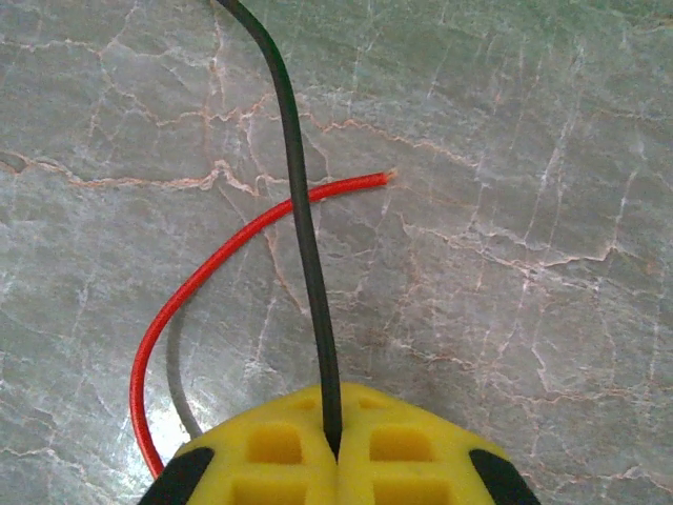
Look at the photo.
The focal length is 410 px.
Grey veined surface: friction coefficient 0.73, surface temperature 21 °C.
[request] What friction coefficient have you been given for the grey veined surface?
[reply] 0.73
[request] How far into the scene is the point at <142, 250>, counting from the camera?
[reply] 4.4 inches.
[request] Could you work out the distance between the grey veined stone-look tabletop near <526, 210> and the point at <226, 417>?
[reply] 3.8 inches.
[request] what depth is the point at <143, 363> at
[reply] 4.2 inches.
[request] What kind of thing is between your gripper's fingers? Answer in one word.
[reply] Cable
[request] I'd like the distance from the camera to the grey veined stone-look tabletop near <526, 210>.
[reply] 4.3 inches.
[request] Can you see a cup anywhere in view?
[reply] No, there's no cup.
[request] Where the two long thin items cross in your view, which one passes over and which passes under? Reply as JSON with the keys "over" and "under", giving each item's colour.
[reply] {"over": "black", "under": "red"}
